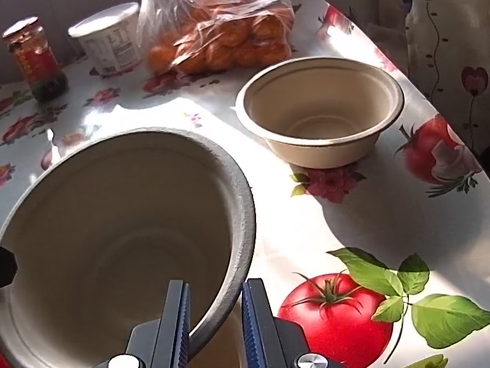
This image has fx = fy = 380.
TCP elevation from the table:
3.7 inches
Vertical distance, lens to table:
8.1 inches
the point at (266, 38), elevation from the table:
1.4 inches
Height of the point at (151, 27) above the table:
2.7 inches
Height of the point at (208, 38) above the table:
1.8 inches
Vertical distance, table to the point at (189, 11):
2.9 inches
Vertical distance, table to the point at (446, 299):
0.0 inches
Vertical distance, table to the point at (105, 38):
2.5 inches
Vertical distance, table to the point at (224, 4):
2.8 inches
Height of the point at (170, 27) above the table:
2.4 inches
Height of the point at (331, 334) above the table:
0.0 inches
